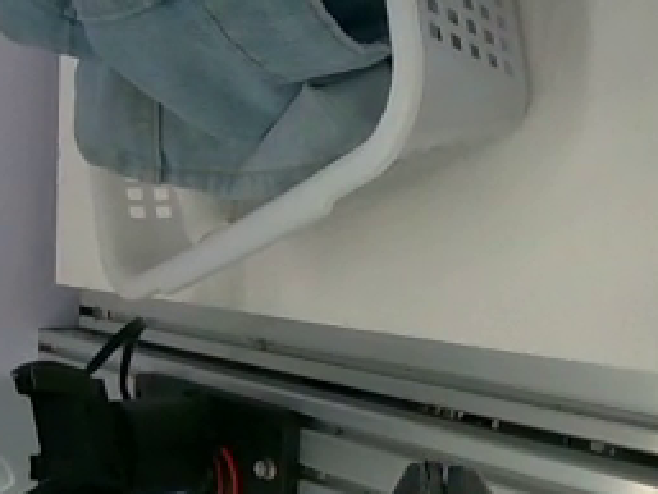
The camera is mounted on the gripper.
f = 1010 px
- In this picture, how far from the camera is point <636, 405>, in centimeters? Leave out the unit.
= 39.7
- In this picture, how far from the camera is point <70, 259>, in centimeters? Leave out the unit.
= 87.5
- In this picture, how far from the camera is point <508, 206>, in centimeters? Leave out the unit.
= 45.8
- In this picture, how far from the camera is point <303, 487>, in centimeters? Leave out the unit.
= 58.2
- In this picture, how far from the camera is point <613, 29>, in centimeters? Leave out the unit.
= 41.5
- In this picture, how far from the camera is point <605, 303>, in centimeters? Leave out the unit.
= 40.8
